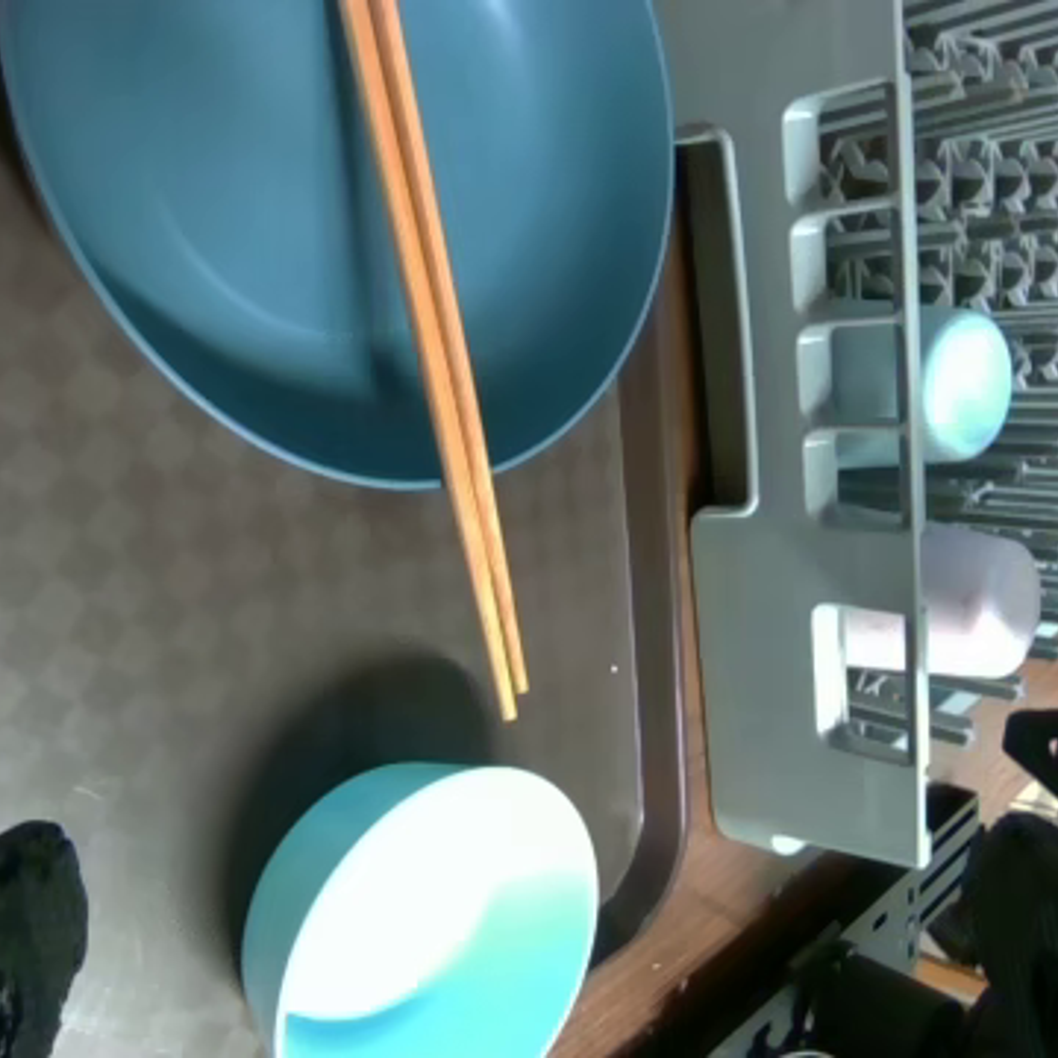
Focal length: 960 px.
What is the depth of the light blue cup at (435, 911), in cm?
31.8
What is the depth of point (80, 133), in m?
0.23
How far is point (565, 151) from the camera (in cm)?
32.0
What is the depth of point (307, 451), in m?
0.25
